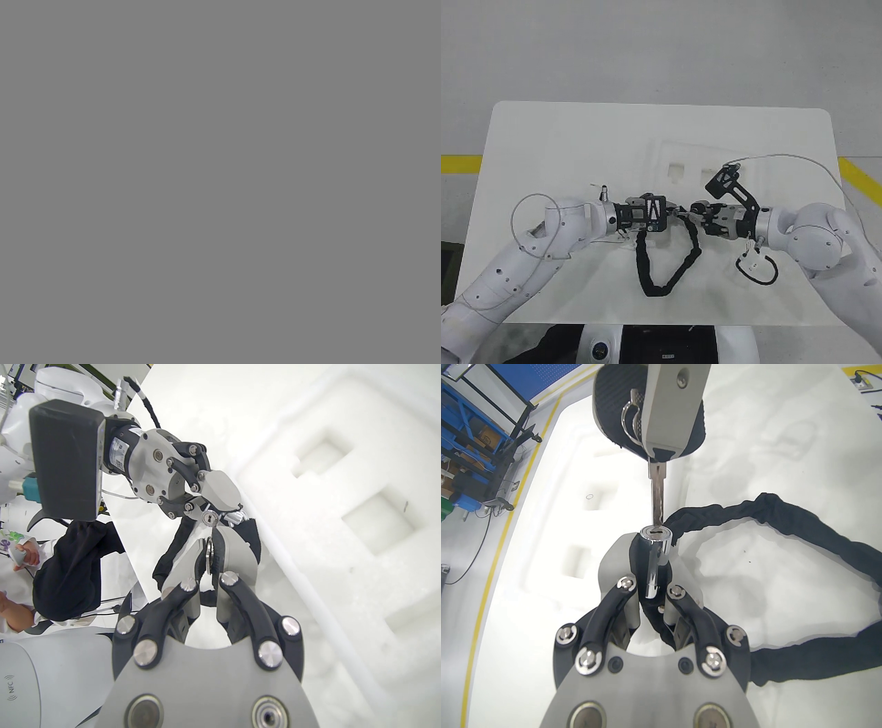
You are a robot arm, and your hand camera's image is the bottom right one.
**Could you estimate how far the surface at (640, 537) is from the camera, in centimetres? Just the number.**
10.4

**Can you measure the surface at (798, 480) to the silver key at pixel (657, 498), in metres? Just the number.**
0.186

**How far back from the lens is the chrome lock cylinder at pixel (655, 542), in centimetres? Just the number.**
9.8

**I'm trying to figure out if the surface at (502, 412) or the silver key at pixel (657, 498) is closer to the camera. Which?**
silver key at pixel (657, 498)

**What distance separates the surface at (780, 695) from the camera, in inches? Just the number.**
4.9

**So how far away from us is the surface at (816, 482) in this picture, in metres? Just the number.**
0.170

